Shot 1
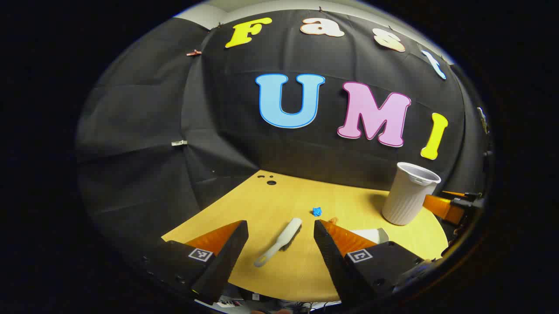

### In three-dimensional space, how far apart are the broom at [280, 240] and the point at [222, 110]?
30 in

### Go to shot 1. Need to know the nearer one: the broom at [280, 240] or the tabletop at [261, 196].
The broom

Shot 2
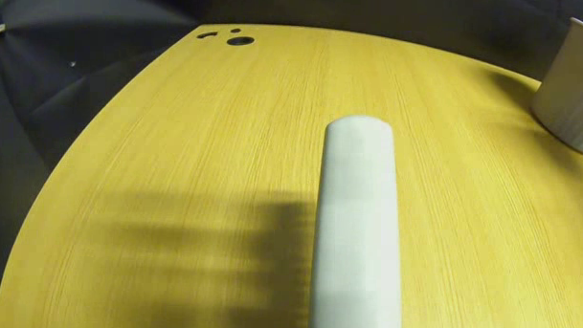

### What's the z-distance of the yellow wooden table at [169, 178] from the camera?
12 in

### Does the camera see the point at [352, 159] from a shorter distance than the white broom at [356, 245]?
Nope

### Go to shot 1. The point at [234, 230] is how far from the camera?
5 in

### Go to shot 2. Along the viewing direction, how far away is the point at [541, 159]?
15 in

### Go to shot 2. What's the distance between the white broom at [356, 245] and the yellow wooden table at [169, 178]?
10 in

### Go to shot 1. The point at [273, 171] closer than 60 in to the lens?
Yep

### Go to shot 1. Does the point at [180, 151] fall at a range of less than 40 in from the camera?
Yep

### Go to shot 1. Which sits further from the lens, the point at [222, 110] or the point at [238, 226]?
The point at [222, 110]

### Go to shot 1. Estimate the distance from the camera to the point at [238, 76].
23 in

